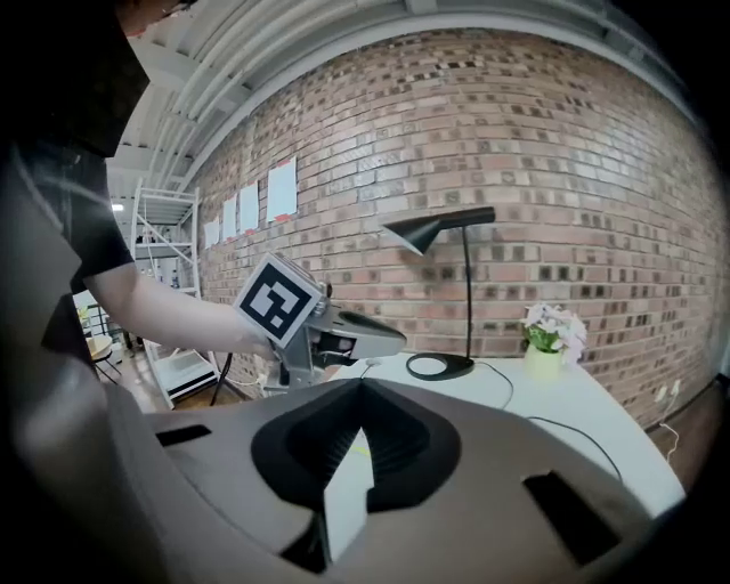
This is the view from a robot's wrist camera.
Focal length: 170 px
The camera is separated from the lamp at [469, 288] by 0.428 m.
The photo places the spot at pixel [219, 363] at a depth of 1.288 m.
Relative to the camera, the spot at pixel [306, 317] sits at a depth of 0.143 m.
